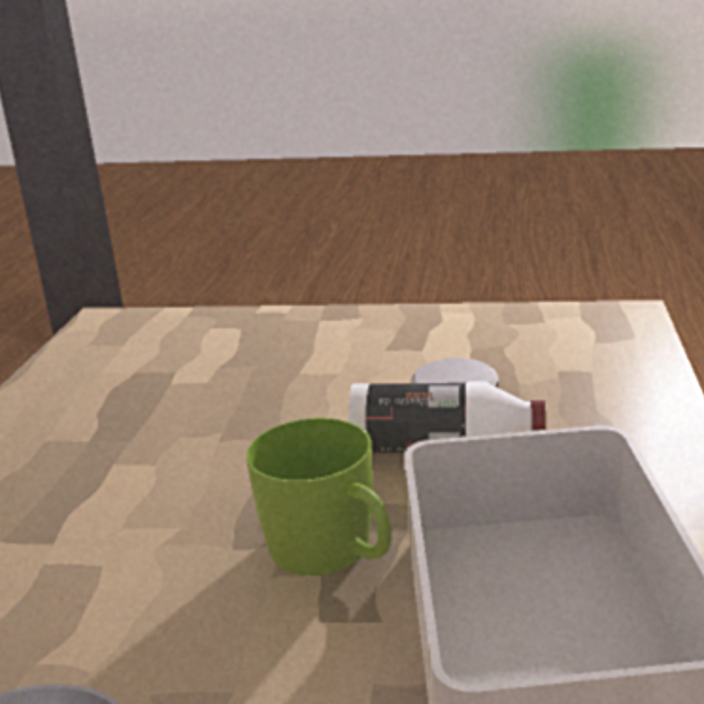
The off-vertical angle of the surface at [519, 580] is 90°.
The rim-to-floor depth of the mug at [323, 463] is 77 millimetres.
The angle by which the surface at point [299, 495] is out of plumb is 1°.
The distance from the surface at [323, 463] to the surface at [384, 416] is 85 millimetres.
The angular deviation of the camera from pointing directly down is 66°.
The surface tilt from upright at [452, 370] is 90°.
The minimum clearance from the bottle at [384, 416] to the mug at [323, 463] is 70 millimetres.
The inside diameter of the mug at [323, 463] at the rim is 88 millimetres.
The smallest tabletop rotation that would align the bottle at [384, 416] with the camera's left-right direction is 8°.
